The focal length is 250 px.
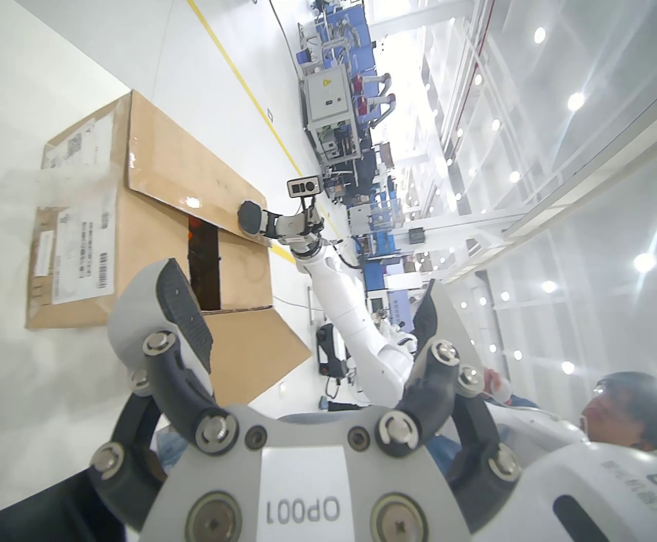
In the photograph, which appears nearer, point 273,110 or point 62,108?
point 62,108

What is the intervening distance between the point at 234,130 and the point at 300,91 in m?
3.220

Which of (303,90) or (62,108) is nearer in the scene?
(62,108)

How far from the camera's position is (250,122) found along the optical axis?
2.309 metres

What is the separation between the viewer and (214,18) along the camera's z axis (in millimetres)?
1869

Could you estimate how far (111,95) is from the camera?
1.256ft

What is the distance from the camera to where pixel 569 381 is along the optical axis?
174.56 inches

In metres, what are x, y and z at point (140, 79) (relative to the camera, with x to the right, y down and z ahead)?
(-0.865, -0.942, 1.153)

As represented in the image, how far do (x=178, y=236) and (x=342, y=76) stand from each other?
514.9 centimetres

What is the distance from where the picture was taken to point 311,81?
169.42 inches

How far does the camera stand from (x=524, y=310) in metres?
5.815

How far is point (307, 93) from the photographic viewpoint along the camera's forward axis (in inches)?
168.23

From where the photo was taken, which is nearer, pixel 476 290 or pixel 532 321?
pixel 532 321

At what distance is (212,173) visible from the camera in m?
0.357

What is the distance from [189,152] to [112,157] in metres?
0.098

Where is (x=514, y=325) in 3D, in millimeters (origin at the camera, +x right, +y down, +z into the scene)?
(5348, 1562, 6242)

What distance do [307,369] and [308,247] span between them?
2620 mm

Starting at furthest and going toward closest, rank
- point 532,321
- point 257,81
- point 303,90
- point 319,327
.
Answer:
1. point 532,321
2. point 303,90
3. point 319,327
4. point 257,81

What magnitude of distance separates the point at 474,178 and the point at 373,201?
292.0 cm

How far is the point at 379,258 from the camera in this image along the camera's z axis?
22.769 ft

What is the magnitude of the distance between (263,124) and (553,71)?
16.425 ft

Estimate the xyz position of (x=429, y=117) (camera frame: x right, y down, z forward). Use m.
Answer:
(3.238, -4.092, 6.565)

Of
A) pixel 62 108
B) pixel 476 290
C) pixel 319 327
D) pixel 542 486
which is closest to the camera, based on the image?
pixel 542 486
